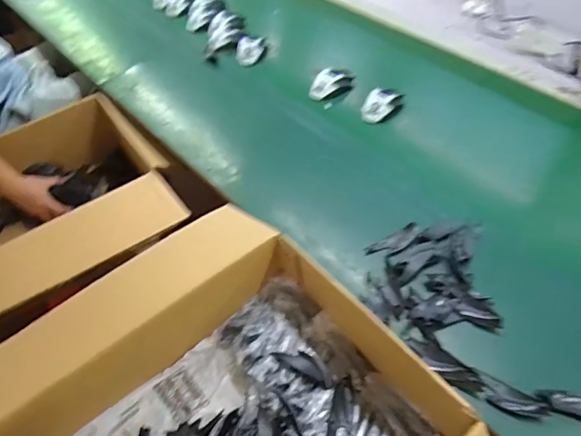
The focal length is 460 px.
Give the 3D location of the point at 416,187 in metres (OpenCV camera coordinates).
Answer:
(0.240, -0.059, 0.873)

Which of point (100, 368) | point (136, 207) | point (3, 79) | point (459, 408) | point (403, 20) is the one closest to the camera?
point (459, 408)

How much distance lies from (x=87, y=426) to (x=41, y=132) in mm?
871

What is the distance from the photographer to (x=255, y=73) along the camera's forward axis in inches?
47.37

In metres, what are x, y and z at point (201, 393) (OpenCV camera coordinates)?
(-0.133, 0.263, 0.683)

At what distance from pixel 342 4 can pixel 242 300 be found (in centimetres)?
119.8

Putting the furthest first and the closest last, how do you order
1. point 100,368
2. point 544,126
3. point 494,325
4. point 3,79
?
point 3,79 > point 544,126 > point 494,325 > point 100,368

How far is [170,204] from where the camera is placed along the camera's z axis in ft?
3.46

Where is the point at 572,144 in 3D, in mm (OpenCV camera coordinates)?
(666, -174, 1079)

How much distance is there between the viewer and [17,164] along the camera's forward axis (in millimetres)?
1221

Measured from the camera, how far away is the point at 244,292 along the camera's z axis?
722mm

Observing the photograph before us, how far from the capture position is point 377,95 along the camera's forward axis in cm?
103.2

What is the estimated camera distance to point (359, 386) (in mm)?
654

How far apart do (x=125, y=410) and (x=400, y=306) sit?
0.44 m

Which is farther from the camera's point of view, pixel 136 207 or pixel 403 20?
pixel 403 20

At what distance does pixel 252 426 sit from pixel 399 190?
48.8 centimetres

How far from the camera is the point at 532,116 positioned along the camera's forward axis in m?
1.16

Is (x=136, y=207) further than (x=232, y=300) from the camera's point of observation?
Yes

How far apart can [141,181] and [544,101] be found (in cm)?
94.7

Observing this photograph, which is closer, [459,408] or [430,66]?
[459,408]

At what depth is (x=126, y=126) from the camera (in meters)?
1.14

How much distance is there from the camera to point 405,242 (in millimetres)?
789

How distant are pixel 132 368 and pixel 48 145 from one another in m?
0.85
